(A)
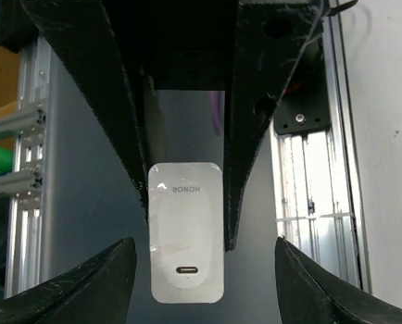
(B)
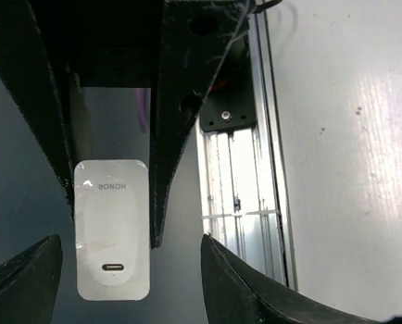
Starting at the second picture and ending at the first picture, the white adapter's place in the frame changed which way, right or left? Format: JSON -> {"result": "right"}
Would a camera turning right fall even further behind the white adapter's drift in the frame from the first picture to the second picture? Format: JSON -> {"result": "yes"}
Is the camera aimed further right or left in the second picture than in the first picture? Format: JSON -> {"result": "right"}
